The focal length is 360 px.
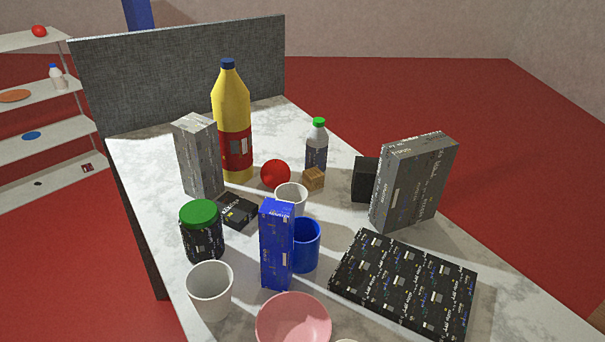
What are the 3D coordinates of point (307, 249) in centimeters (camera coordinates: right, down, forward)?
(1.0, 14.6, 68.0)

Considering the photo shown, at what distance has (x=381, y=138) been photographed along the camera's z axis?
274.4cm

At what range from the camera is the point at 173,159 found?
3.324 ft

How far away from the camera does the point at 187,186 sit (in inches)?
34.49

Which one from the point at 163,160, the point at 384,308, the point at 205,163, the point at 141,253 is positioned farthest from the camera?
the point at 141,253

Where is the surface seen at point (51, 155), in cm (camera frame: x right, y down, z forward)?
(-167.1, -10.2, 241.0)

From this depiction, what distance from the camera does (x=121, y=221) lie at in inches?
77.10

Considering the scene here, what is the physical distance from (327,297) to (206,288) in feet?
0.73

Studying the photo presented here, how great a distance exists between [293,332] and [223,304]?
0.13 metres

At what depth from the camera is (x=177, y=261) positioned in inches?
28.98

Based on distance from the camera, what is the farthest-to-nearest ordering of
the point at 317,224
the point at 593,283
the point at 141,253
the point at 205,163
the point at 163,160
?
the point at 593,283 → the point at 141,253 → the point at 163,160 → the point at 205,163 → the point at 317,224

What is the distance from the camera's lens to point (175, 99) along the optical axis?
3.774 feet

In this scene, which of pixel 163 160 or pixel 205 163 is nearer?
pixel 205 163

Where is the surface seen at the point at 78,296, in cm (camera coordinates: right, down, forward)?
(-98.4, 54.9, 159.0)

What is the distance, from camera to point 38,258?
5.707 ft

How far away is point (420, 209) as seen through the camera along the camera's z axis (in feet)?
2.69

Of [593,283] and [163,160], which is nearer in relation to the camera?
[163,160]

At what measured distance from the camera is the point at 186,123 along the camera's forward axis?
0.78 m

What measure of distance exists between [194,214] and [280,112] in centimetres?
65.7

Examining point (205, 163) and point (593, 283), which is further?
point (593, 283)

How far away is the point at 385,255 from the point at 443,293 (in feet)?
0.41

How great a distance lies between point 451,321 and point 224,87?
25.14 inches

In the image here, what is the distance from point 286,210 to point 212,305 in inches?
7.70
